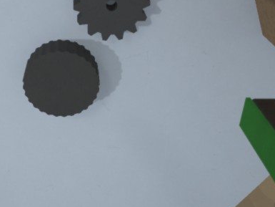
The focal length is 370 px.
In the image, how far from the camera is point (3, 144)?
0.996ft

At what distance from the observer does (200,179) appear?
0.36m

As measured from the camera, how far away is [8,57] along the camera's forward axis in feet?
0.85

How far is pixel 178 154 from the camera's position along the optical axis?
0.34 metres

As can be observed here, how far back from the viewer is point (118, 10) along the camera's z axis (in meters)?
0.24

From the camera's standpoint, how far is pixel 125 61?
27.5 centimetres

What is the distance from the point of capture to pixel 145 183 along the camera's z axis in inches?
13.79
